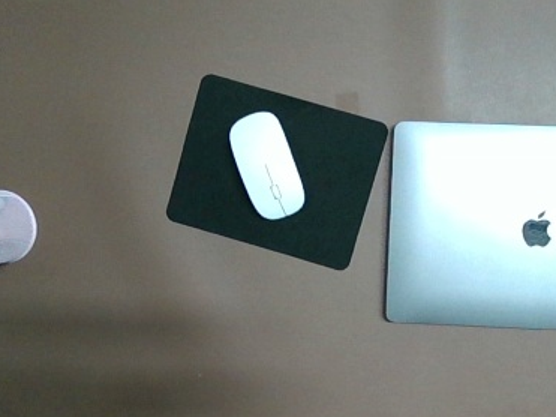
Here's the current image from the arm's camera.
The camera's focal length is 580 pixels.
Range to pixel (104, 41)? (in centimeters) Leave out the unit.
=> 66.0
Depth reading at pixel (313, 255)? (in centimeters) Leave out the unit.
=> 62.6
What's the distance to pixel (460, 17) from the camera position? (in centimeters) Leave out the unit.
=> 60.4
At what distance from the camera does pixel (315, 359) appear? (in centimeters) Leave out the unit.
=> 62.4
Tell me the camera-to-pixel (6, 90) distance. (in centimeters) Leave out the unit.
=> 67.6
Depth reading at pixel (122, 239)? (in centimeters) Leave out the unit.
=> 65.7
